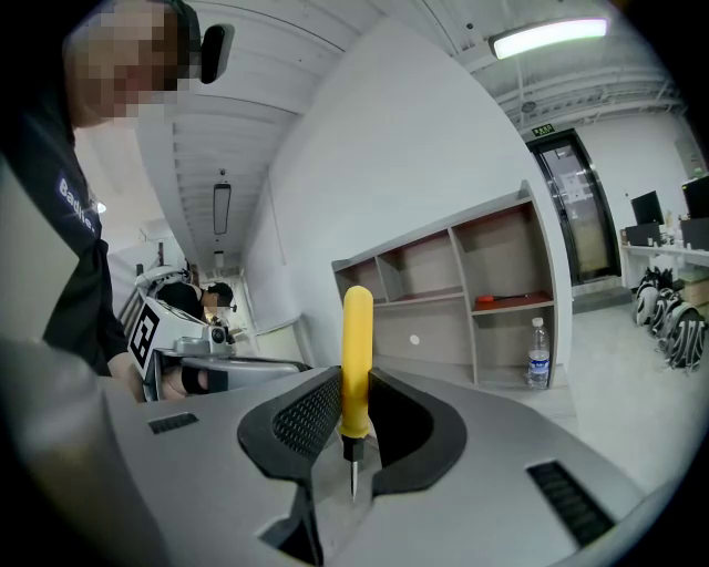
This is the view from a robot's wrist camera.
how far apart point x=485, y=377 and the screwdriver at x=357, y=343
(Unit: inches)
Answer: 26.1 inches.
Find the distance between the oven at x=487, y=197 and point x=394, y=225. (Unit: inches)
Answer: Not in the image.
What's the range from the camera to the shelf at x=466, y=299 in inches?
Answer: 17.7 inches.
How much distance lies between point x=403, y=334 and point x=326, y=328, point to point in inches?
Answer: 28.2 inches.
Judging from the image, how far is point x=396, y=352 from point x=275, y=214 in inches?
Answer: 72.2 inches.
